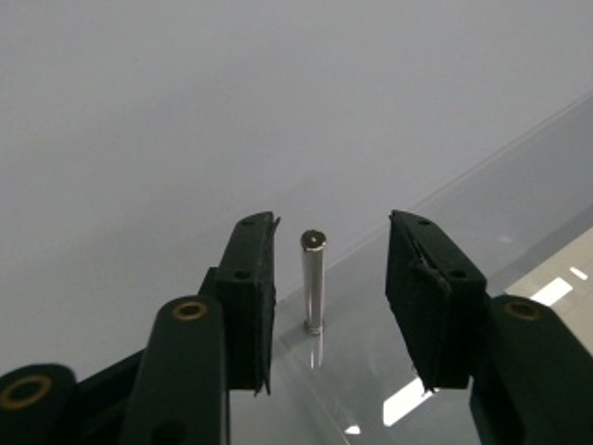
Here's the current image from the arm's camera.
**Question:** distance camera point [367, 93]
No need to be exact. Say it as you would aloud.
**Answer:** Twenty centimetres

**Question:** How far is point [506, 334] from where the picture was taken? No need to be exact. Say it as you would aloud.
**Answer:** Six centimetres

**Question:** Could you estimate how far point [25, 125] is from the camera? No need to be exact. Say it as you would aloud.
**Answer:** Eighteen centimetres

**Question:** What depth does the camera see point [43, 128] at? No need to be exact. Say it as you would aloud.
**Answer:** Eighteen centimetres

